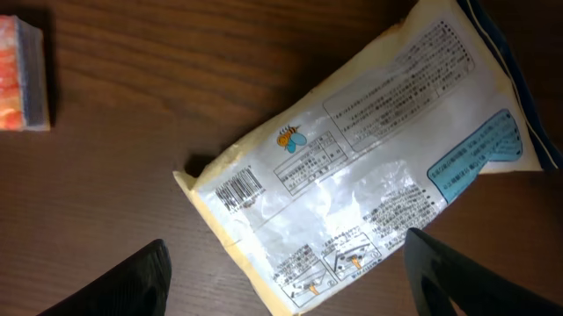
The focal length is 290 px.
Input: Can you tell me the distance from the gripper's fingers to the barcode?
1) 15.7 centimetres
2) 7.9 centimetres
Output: 2)
